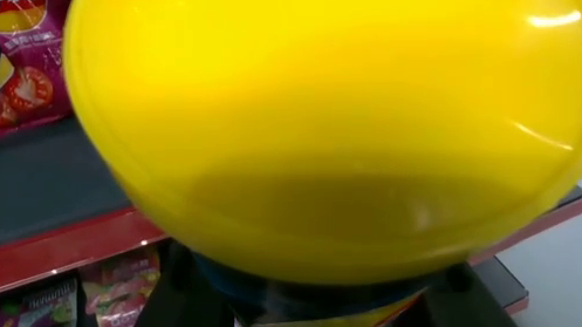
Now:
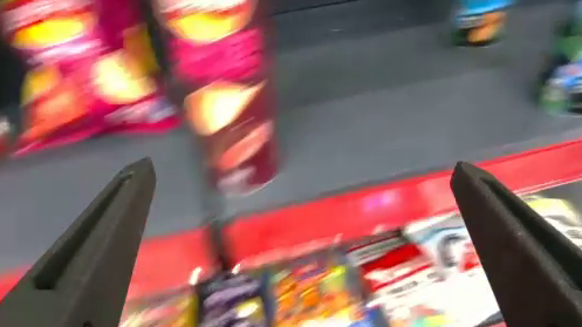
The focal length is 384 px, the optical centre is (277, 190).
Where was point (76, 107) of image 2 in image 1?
[39, 94]
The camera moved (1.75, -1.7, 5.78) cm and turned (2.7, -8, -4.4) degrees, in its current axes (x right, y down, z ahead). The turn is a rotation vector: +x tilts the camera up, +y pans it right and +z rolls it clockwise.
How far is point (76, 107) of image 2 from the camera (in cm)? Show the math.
Match in image 1: (39, 94)
Lens distortion: small
Corrected for the turn = (39, 94) rotated by (-2.7, 8, 4.4) degrees = (116, 104)
Disparity in x = 116 - 76 = 40 px
Pixels from centre = 116 - 277 = -161 px
Depth = (focal length × move right - pixels from centre × move ahead) / disparity = (384 × 1.75 - (-161) × 5.78) / 40 = (672 - (-930.58)) / 40 = 1602.58 / 40 = 40.1 cm
